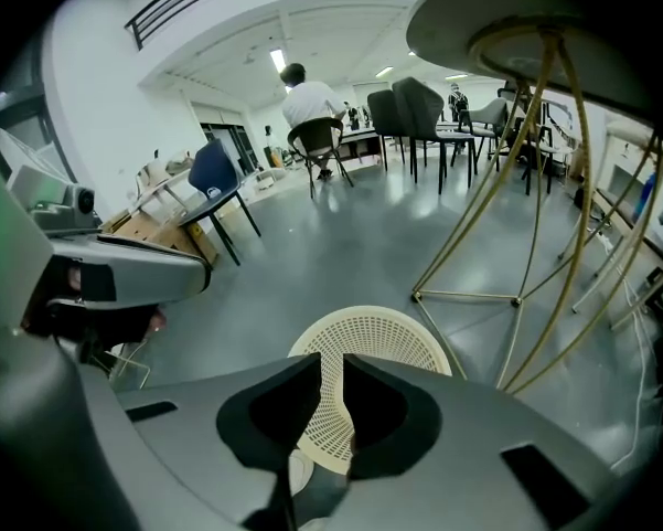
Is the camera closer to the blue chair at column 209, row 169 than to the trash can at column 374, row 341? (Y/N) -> N
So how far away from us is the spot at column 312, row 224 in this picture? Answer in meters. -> Roughly 1.209 m.
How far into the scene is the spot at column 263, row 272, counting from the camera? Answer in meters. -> Somewhere near 0.948 m.
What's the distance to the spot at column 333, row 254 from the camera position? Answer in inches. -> Depth: 35.4 in.
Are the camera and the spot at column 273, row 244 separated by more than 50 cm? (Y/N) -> Y
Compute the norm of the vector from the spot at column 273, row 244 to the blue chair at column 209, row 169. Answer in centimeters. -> Estimated: 76.0 cm.
